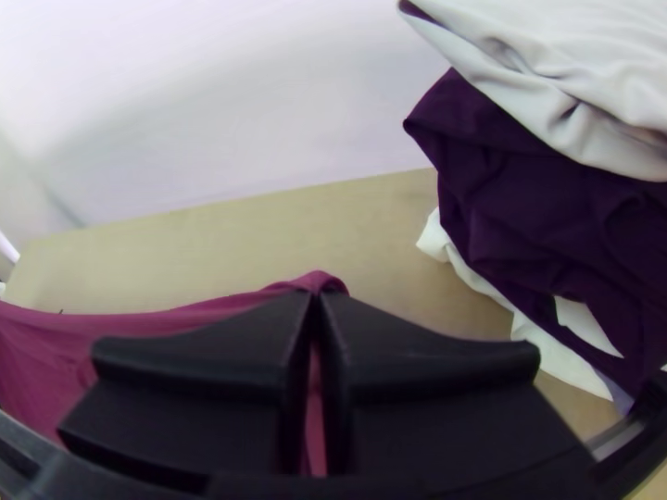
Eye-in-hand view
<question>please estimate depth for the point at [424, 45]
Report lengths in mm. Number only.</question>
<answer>298</answer>
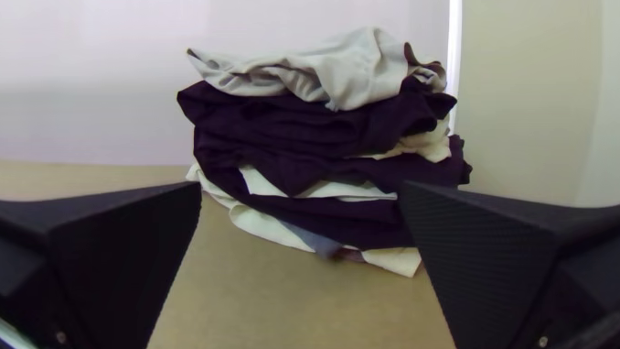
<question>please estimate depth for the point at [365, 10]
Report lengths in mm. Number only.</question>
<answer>599</answer>
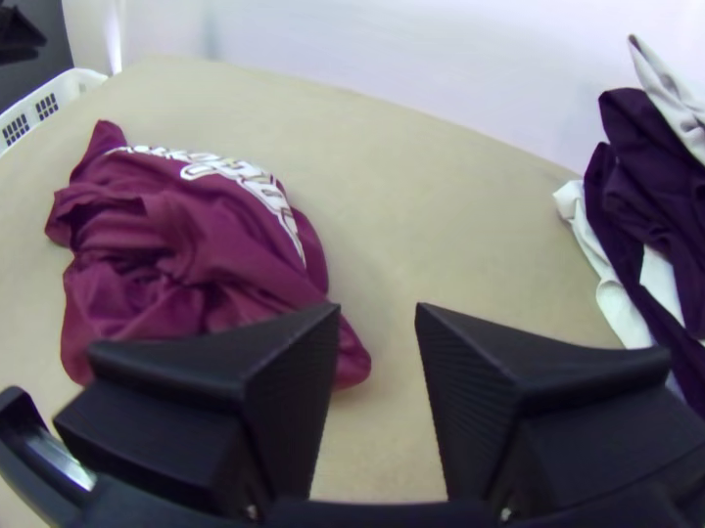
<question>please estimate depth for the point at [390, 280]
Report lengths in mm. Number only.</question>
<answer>257</answer>
